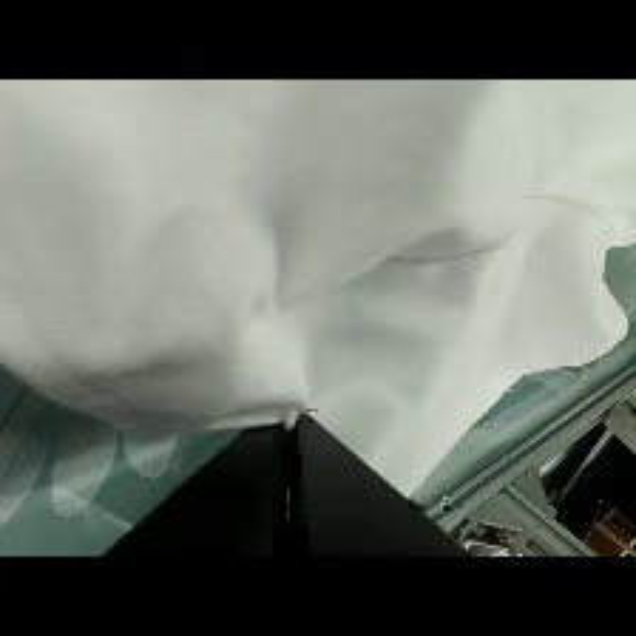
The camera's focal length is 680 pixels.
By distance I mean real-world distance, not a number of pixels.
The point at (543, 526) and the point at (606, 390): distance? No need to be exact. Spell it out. One hundred fifty-one millimetres
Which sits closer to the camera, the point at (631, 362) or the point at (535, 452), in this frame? The point at (535, 452)
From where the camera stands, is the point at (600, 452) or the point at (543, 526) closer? The point at (543, 526)
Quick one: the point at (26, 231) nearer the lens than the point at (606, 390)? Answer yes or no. Yes
